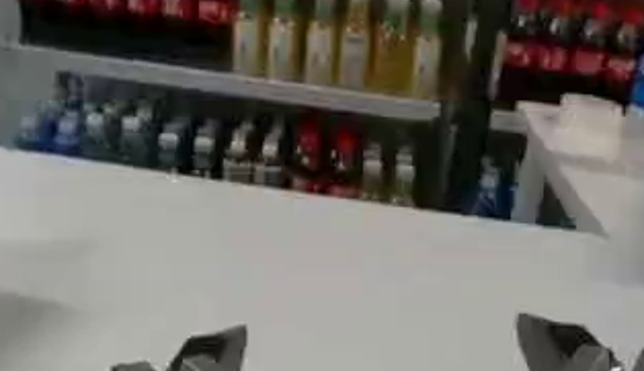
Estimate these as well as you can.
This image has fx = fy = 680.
[request] What's farther from the viewpoint: the point at (107,218) or the point at (238,167)?
[reply] The point at (238,167)
[request] What's the z-distance of the point at (540,269) from the camera (cm)?
[reply] 58.8 cm
[request] Give me the range from the camera to the point at (21,197). I need it in cm.
[reply] 60.3 cm
